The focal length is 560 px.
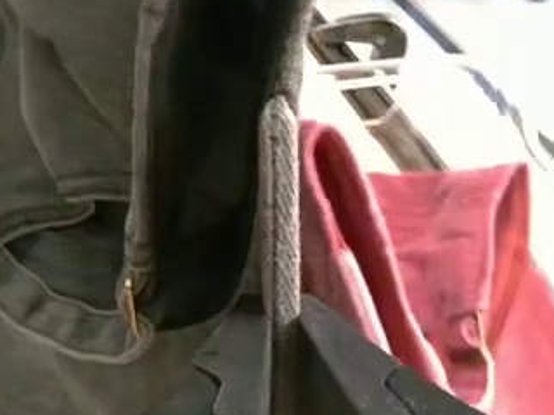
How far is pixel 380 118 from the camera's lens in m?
0.431

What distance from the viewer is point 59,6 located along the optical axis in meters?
0.149

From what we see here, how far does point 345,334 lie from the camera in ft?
0.284

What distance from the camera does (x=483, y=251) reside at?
10.15 inches

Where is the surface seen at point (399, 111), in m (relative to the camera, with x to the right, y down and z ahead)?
(0.092, -0.073, 0.440)

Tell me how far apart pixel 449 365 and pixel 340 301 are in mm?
101

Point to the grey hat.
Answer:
(276,282)

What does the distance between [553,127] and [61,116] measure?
2287 millimetres

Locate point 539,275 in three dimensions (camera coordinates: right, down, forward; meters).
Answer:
(0.118, 0.031, 0.264)

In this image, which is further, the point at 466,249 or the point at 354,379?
the point at 466,249

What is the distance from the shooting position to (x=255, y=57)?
0.105 meters

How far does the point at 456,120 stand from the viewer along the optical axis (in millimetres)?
458

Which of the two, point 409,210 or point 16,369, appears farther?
point 409,210

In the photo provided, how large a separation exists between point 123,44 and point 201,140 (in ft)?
0.167

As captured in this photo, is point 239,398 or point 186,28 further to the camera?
point 186,28

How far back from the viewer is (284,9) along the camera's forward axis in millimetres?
98

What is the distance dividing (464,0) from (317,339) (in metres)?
3.064

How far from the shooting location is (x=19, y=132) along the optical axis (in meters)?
0.180
